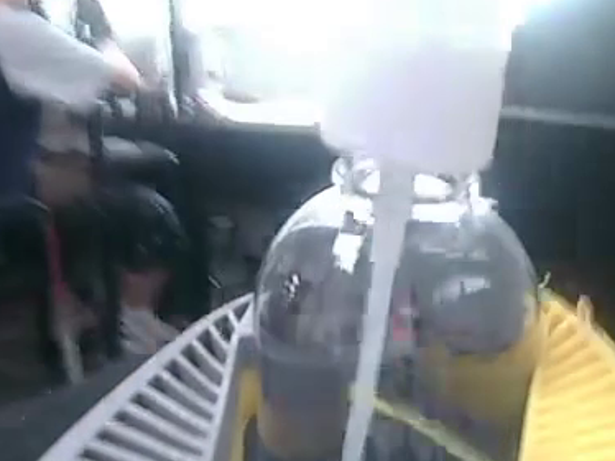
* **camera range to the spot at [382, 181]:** 0.104m
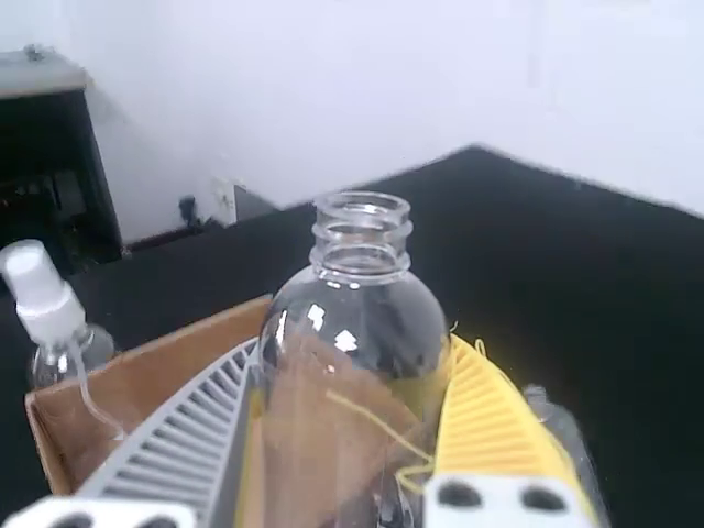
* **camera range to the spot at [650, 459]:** 0.314m
